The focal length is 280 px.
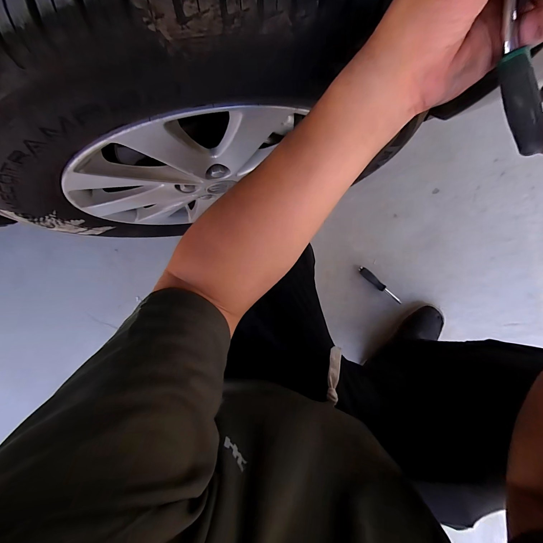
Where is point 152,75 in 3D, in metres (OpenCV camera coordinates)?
(-0.087, -0.143, 0.202)

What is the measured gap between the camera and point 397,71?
183mm

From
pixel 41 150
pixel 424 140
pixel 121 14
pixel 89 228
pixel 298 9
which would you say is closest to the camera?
pixel 121 14

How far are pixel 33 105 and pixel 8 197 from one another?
0.191 metres

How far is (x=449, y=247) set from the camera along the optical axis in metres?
0.792

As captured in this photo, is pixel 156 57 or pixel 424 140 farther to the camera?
pixel 424 140

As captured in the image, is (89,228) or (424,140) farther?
(424,140)

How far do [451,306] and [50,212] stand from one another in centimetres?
93.2

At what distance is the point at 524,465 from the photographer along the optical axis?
0.264 metres

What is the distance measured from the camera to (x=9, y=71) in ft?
0.606

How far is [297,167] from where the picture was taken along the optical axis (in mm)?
217

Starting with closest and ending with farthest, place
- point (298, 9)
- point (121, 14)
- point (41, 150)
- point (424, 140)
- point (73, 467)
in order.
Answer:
point (73, 467), point (121, 14), point (298, 9), point (41, 150), point (424, 140)

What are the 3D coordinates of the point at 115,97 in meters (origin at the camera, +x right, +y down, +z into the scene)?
(-0.117, -0.131, 0.208)

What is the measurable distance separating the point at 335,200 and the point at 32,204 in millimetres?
396

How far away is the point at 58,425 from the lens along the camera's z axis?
0.145 meters

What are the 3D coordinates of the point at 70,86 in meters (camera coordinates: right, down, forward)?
(-0.143, -0.132, 0.197)

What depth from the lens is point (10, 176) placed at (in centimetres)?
28.5

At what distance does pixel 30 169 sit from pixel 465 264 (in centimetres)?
94.3

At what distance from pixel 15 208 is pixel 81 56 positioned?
0.282m

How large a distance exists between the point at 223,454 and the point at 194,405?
0.168 feet

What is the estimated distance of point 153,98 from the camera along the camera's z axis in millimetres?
215

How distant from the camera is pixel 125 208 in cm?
54.3
